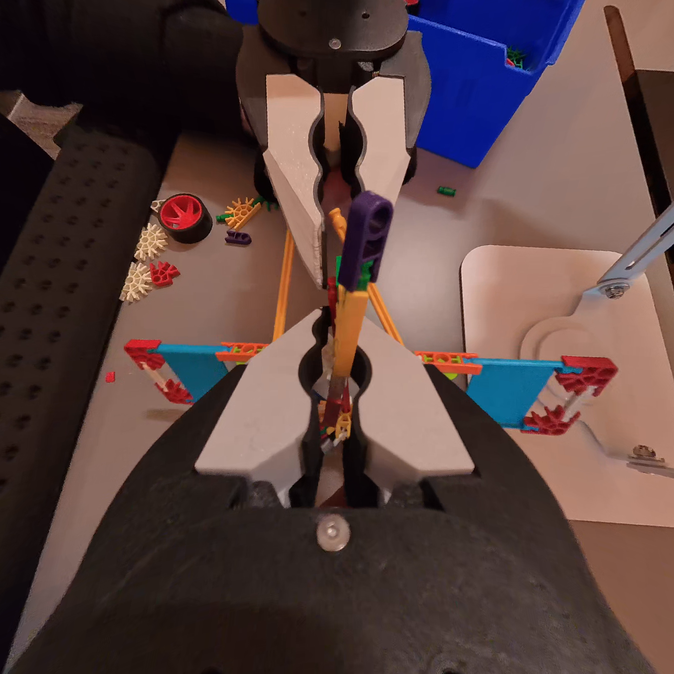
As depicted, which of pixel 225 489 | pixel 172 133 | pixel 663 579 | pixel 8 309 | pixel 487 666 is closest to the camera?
pixel 487 666

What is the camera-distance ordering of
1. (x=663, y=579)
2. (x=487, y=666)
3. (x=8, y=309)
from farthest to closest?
(x=8, y=309) → (x=663, y=579) → (x=487, y=666)

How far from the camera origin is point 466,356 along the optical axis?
148 millimetres

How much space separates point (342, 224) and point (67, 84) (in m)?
0.338

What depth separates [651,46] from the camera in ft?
1.143

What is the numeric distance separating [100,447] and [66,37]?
33.2 cm

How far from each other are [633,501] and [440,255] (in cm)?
24.1

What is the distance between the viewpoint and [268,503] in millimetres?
56

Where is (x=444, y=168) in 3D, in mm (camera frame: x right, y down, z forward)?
(114, -178, 299)

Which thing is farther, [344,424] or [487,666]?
[344,424]

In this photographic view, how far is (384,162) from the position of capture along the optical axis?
12.6cm

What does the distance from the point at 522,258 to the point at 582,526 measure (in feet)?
0.724

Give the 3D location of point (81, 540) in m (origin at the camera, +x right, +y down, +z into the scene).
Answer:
(-0.186, 0.148, 0.206)

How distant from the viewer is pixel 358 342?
0.106 m

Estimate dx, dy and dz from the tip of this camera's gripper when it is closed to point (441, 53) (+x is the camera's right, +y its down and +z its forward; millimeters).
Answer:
(80, -204, 66)

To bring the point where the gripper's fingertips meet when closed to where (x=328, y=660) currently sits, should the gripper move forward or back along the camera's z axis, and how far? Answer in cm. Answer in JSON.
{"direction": "back", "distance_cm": 11.5}

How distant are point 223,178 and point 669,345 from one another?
44.5 cm

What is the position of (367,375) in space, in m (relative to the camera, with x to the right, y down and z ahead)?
(0.010, 0.013, 0.094)

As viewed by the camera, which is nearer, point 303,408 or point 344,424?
point 303,408

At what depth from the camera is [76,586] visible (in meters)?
0.046

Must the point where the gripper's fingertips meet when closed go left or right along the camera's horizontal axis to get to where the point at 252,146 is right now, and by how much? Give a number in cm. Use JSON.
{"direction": "left", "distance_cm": 9.3}

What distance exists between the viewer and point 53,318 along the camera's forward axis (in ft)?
0.752

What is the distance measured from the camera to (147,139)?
0.939 feet

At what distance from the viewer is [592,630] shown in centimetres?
4.2

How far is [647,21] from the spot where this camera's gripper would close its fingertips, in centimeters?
59.2

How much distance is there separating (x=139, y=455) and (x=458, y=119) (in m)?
0.397

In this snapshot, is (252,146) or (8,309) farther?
(252,146)
